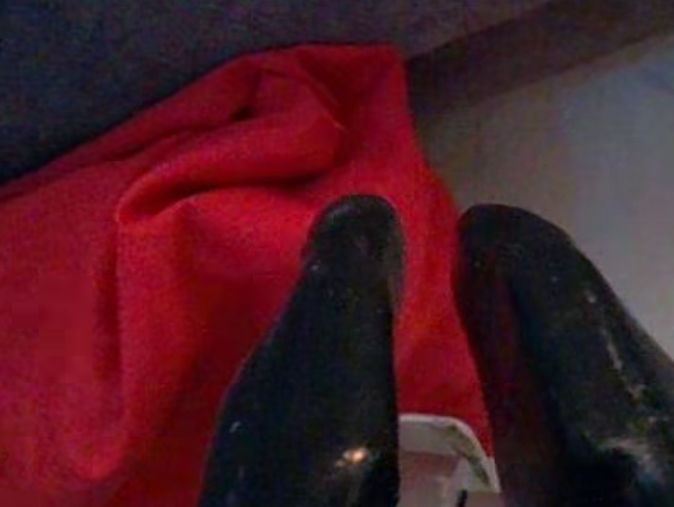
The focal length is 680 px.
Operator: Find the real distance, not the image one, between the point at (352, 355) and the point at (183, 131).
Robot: 0.137 meters
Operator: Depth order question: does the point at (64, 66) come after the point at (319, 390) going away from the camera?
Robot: Yes
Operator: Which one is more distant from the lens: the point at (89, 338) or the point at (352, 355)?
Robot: The point at (89, 338)
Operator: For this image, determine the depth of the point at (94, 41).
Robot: 0.165 meters
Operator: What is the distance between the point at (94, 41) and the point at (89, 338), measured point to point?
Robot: 0.074 meters
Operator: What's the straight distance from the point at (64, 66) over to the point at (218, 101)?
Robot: 0.040 meters
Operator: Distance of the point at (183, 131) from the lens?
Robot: 0.187 meters
